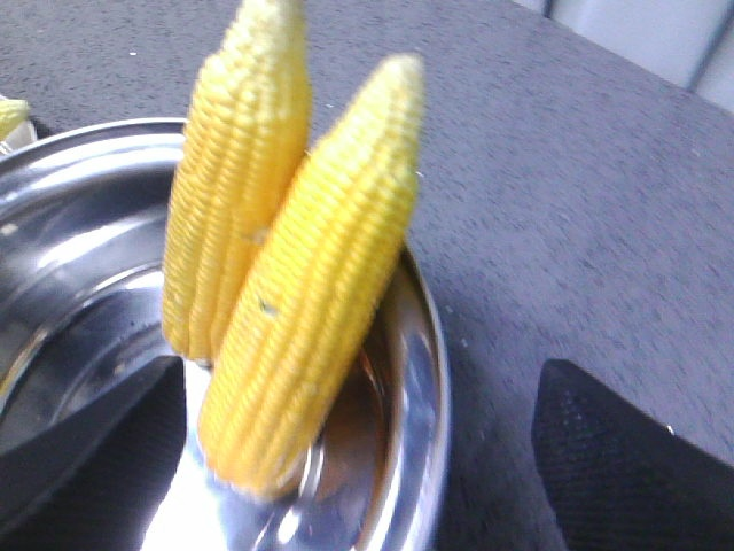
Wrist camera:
Considering only the image's vertical axis, the way the cob lies from the corn is up.
The correct sideways move for the gripper to line up with the corn is to the left.
The horizontal direction the corn must move in the image to reach the cob is left.
Judged by distance to the camera, the corn versus the cob is closer.
